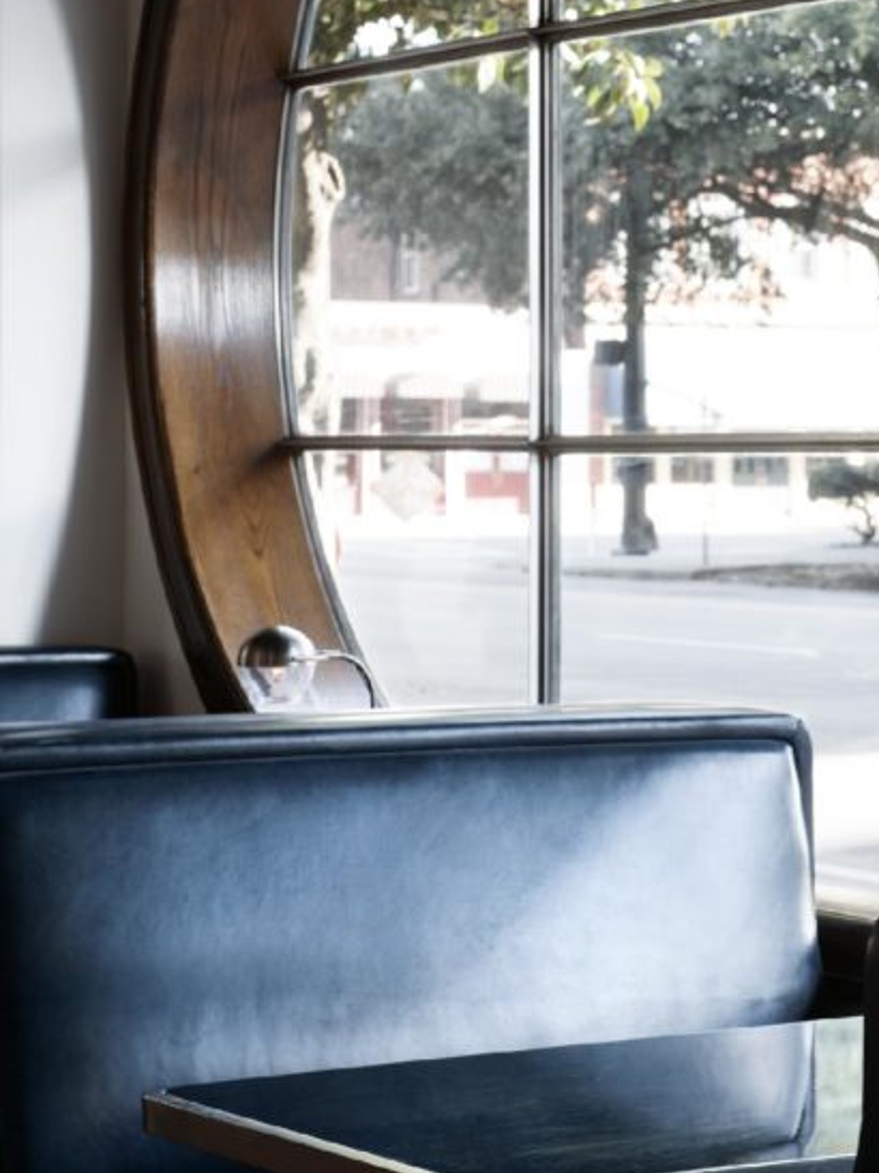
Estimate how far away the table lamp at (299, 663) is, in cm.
415.2
